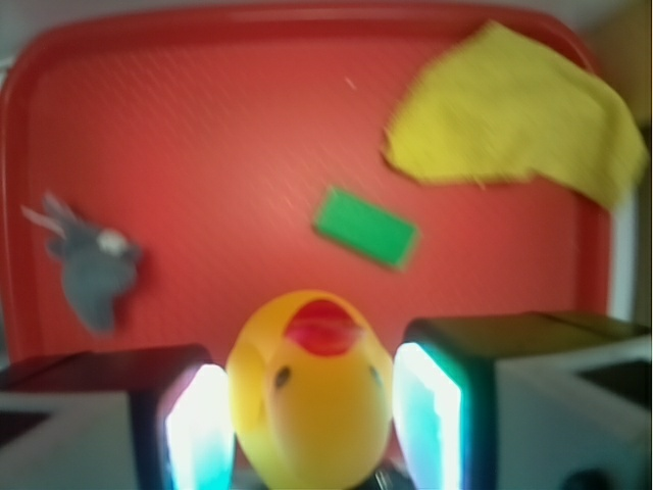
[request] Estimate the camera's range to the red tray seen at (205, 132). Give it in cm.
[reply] That's 21.1 centimetres.
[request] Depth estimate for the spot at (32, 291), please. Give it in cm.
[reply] Around 21.5 centimetres.
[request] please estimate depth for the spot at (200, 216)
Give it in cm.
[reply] 21.4 centimetres, roughly.
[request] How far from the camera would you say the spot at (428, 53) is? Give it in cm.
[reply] 20.9 centimetres or so.
